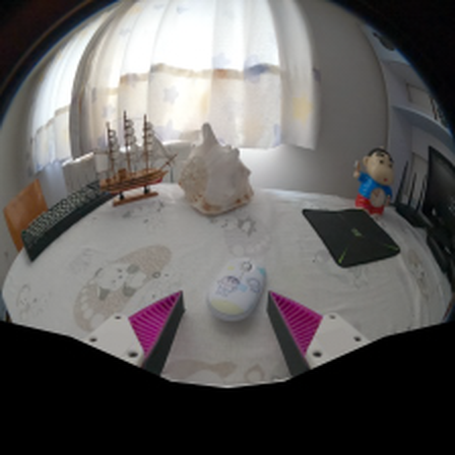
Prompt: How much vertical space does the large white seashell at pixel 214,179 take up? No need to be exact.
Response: It's 15 cm tall.

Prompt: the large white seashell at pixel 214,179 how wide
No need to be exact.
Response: 17 cm

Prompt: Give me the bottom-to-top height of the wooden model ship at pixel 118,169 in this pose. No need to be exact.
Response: It stands 18 cm high.

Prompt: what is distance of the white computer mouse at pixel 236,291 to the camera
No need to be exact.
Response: The camera is 19 cm from the white computer mouse at pixel 236,291.

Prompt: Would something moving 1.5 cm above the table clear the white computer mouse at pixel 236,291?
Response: no

